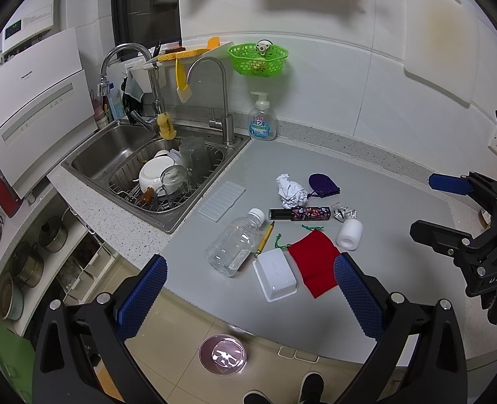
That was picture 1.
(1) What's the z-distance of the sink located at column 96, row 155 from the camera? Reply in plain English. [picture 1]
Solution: The depth of the sink located at column 96, row 155 is 0.732 m.
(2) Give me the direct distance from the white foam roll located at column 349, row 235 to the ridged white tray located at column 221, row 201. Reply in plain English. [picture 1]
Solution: The segment joining the white foam roll located at column 349, row 235 and the ridged white tray located at column 221, row 201 has a length of 0.264 m.
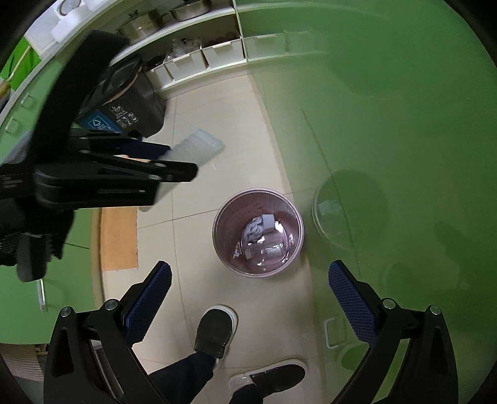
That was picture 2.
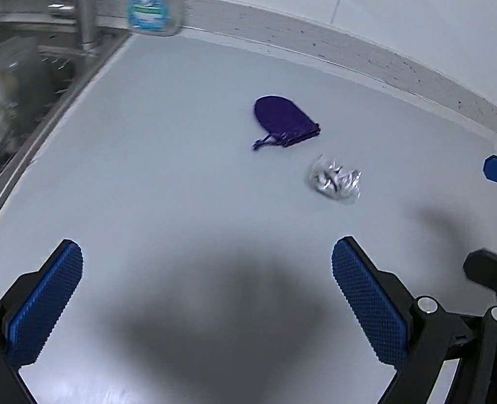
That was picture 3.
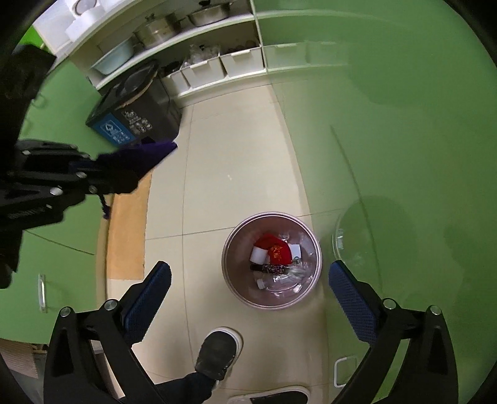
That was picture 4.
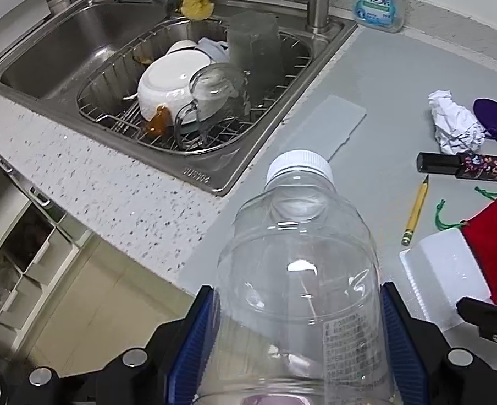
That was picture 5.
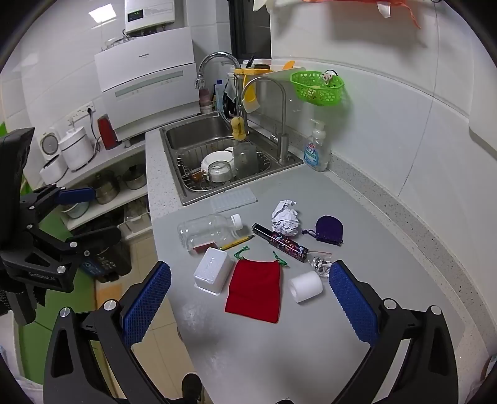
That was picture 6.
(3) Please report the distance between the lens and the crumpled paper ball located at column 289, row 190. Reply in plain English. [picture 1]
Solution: The distance between the lens and the crumpled paper ball located at column 289, row 190 is 0.388 m.
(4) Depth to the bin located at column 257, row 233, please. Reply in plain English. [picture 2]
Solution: Relative to the camera, the bin located at column 257, row 233 sits at a depth of 0.584 m.
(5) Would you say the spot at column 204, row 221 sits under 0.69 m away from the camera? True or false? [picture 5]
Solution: True.
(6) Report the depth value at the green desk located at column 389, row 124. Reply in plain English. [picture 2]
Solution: The green desk located at column 389, row 124 lies at roughly 0.086 m from the camera.
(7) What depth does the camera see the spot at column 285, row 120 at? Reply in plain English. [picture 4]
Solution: Measured from the camera, the spot at column 285, row 120 is 0.757 m away.
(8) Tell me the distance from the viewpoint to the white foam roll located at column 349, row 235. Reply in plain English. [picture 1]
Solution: The distance between the lens and the white foam roll located at column 349, row 235 is 0.322 m.
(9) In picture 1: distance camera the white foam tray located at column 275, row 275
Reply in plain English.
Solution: The white foam tray located at column 275, row 275 has a depth from the camera of 0.282 m.
